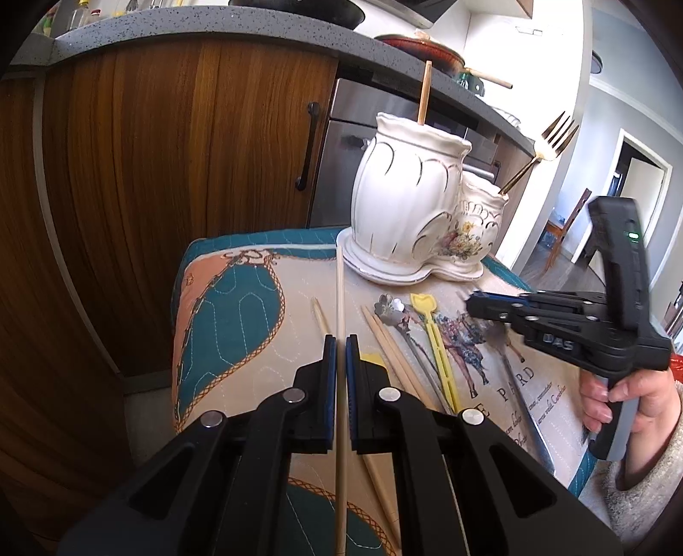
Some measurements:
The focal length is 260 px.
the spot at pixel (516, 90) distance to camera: 0.793 metres
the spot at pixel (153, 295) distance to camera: 0.389 metres
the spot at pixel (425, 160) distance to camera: 0.175 metres
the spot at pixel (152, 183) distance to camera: 0.291 metres
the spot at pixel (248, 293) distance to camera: 0.202 metres
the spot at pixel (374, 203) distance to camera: 0.204 metres
